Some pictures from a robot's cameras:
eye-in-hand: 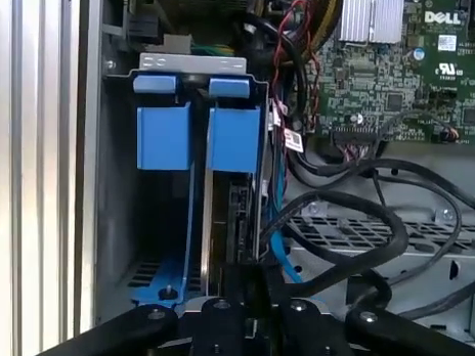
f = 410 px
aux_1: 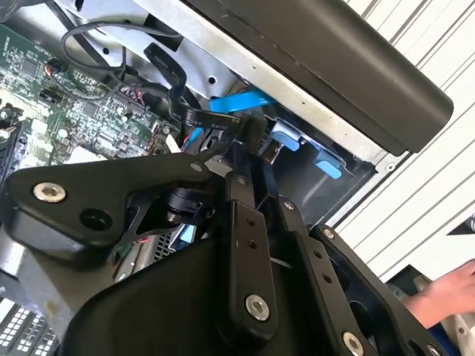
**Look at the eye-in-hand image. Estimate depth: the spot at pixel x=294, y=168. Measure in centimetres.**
about 31.4 centimeters

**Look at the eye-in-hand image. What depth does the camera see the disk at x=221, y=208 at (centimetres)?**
about 17.8 centimeters

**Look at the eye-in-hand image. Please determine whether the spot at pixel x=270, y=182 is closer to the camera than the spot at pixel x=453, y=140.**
yes

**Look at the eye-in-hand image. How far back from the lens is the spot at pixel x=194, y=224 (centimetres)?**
about 21.0 centimeters

